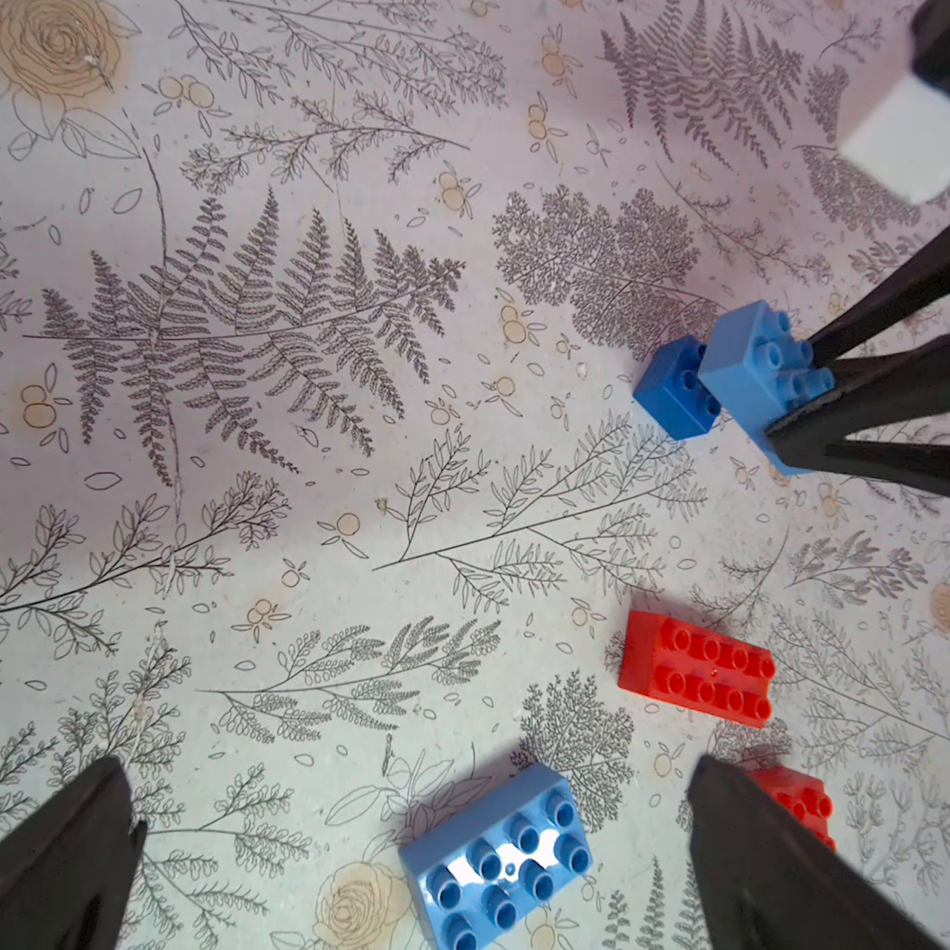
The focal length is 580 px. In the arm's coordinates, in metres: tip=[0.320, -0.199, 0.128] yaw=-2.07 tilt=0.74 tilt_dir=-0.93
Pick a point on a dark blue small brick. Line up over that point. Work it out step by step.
Dark blue small brick: pixel (675, 387)
Where the gripper would land: (299, 669)
Error right in the picture ≈ 0.158 m
Error up in the picture ≈ 0.105 m
Picture right, in the arm's axes = (cos(yaw), sin(yaw)) = (cos(-2.07), sin(-2.07)) = (-0.479, -0.878)
Picture up, in the arm's axes = (-sin(yaw), cos(yaw)) = (0.878, -0.479)
Move = error right · picture right + error up · picture up = 0.158 · (-0.479, -0.878) + 0.105 · (0.878, -0.479) = (0.017, -0.189) m
Target = tip + move = (0.320, -0.199) + (0.017, -0.189) = (0.337, -0.388) m
Length of the move = √(0.017² + (-0.189)²) = 0.190 m
Lined up before the move (within 0.02 m)? 0.190 ≥ 0.02, so no
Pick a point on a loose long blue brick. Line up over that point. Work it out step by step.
Loose long blue brick: pixel (496, 856)
Where the gripper would land: (299, 669)
Error right in the picture ≈ 0.064 m
Error up in the picture ≈ -0.057 m
Picture right, in the arm's axes = (cos(yaw), sin(yaw)) = (cos(-2.07), sin(-2.07)) = (-0.479, -0.878)
Picture up, in the arm's axes = (-sin(yaw), cos(yaw)) = (0.878, -0.479)
Move = error right · picture right + error up · picture up = 0.064 · (-0.479, -0.878) + (-0.057) · (0.878, -0.479) = (-0.081, -0.029) m
Target = tip + move = (0.320, -0.199) + (-0.081, -0.029) = (0.239, -0.228) m
Length of the move = √((-0.081)² + (-0.029)²) = 0.086 m
Lined up before the move (within 0.02 m)? 0.086 ≥ 0.02, so no
